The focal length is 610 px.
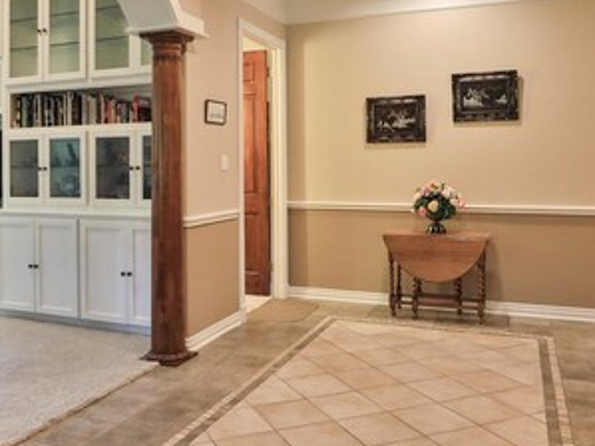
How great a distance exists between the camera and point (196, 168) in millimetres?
3808

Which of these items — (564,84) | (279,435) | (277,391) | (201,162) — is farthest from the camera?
(564,84)

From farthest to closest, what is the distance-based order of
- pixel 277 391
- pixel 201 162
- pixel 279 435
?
1. pixel 201 162
2. pixel 277 391
3. pixel 279 435

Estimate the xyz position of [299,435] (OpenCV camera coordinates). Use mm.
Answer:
(-4, 888, 2714)

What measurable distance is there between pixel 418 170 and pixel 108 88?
2.49 meters

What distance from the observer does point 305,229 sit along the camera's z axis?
5.35 metres

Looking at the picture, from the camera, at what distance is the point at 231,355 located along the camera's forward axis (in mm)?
3770

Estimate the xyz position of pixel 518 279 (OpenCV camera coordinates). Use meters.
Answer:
(1.64, 0.40, 4.82)

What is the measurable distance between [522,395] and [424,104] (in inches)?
96.2

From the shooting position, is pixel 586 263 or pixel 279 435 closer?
pixel 279 435

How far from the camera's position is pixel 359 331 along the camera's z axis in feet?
14.2

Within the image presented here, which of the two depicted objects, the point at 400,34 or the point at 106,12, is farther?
the point at 400,34

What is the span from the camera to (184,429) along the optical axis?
272 centimetres

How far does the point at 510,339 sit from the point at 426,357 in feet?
2.40

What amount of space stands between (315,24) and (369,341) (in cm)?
265

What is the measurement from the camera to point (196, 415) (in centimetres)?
288

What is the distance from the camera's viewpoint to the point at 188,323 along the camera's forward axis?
150 inches

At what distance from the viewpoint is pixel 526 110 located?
15.3 feet

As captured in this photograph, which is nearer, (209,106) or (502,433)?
(502,433)

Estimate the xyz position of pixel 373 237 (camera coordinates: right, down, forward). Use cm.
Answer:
(61, 10, 517)

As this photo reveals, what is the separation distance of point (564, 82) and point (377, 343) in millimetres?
2361

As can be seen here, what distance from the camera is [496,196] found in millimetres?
4805

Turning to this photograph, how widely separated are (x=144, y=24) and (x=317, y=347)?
7.32ft
